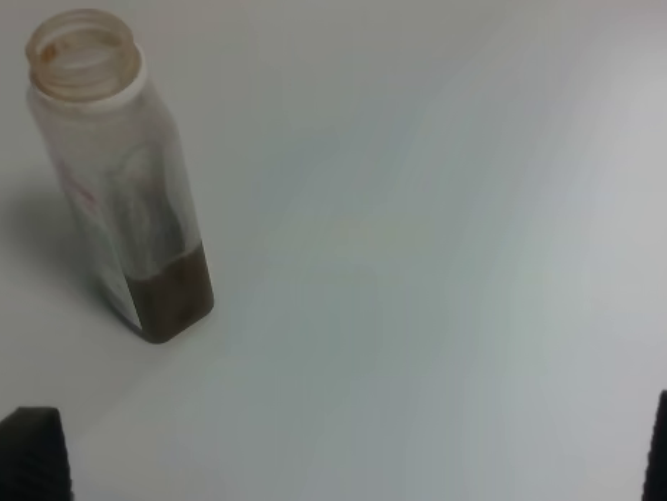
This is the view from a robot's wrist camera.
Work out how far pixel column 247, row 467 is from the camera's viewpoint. 37.3 centimetres
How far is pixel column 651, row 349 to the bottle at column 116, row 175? 25.9 centimetres
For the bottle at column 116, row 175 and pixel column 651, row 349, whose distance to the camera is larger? Pixel column 651, row 349
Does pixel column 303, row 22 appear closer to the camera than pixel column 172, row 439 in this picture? No
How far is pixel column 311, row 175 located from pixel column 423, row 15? 16.1 centimetres
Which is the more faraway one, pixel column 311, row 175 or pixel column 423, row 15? Pixel column 423, row 15
